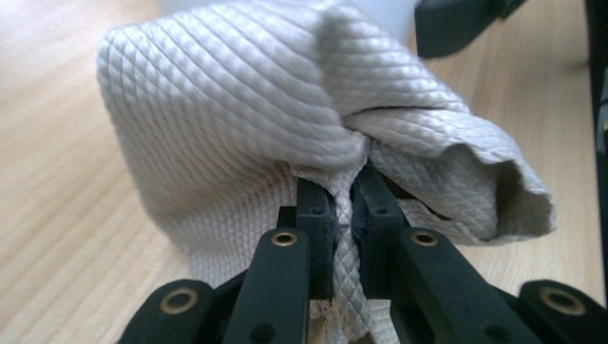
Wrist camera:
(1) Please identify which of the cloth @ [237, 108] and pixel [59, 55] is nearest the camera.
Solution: When the cloth @ [237, 108] and pixel [59, 55] are compared by distance to the camera, the closer is the cloth @ [237, 108].
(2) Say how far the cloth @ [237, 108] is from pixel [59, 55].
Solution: The segment joining the cloth @ [237, 108] and pixel [59, 55] has a length of 205 mm.
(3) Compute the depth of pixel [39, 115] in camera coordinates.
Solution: The camera sees pixel [39, 115] at a depth of 178 mm.
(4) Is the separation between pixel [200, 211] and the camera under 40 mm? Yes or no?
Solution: no
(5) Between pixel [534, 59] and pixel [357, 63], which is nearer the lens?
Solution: Between pixel [357, 63] and pixel [534, 59], the lens is nearest to pixel [357, 63].
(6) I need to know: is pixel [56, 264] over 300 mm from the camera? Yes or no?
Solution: no
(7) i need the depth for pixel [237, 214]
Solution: Looking through the camera, pixel [237, 214] is about 104 mm away.
